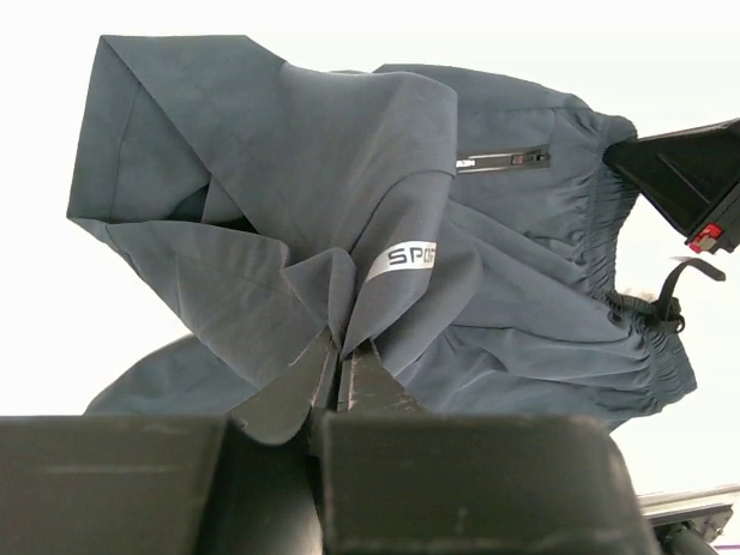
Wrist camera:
what is distance of the zip pocket near [504, 161] to the camera
Answer in cm. No need to be exact. Format: JSON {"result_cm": 32}
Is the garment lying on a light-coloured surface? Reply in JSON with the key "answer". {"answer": "yes"}
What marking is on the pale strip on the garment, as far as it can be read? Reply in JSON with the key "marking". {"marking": "dark capital letters beginning with SPO"}
Measure the straight-line distance from point [242, 245] to point [413, 275]. Answer in cm. No need to be exact. Format: JSON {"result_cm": 12}
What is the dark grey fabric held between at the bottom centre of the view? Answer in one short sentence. The fabric is held between the jaws of the gripper.
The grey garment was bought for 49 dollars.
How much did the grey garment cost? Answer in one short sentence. The grey garment cost 49 dollars.
